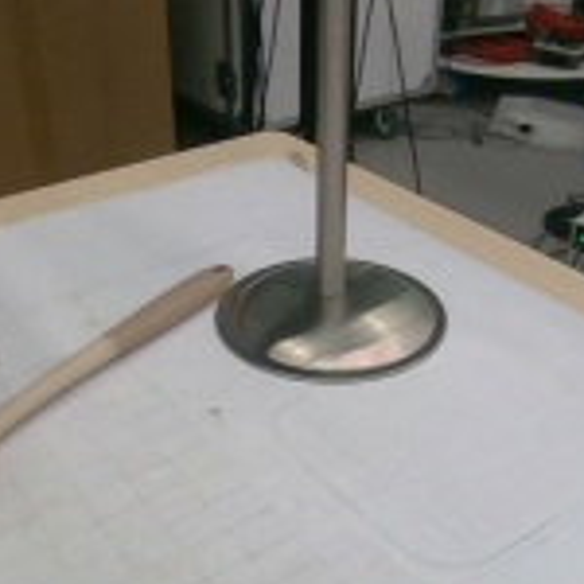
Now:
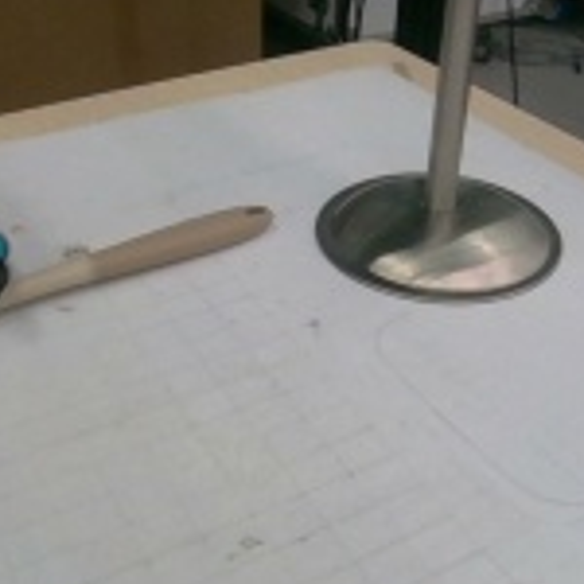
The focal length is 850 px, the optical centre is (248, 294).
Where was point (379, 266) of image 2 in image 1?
[277, 352]
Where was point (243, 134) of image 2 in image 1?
[146, 229]
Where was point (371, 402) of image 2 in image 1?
[271, 484]
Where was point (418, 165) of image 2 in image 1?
[310, 252]
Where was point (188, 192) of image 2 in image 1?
[93, 290]
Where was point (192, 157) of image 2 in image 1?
[97, 255]
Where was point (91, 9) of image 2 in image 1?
[4, 108]
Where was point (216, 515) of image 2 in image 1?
out of view
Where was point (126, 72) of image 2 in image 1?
[42, 166]
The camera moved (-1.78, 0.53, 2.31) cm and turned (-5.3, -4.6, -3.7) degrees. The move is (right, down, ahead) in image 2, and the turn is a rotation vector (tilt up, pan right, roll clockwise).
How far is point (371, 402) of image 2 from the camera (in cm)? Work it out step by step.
In image 1: (271, 484)
Lens distortion: small
With the camera's turn undone = (271, 484) rotated by (5.3, 4.6, 3.7) degrees = (329, 407)
Parallax in x = 329 − 371 = -42 px
Pixels from centre = 329 − 248 = 81 px
Depth = (focal length × move right − pixels from centre × move ahead) / parallax = (850 × (-1.78) − 81 × 2.31) / (-42) = (-1513 − 187.11) / (-42) = -1700.11 / (-42) = 40.5 cm
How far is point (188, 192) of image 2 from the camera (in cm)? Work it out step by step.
In image 1: (93, 290)
Lens distortion: small
With the camera's turn undone = (93, 290) rotated by (5.3, 4.6, 3.7) degrees = (165, 204)
Parallax in x = 165 − 188 = -23 px
Pixels from centre = 165 − 248 = -83 px
Depth = (focal length × move right − pixels from centre × move ahead) / parallax = (850 × (-1.78) − (-83) × 2.31) / (-23) = (-1513 − (-191.73)) / (-23) = -1321.27 / (-23) = 57.4 cm
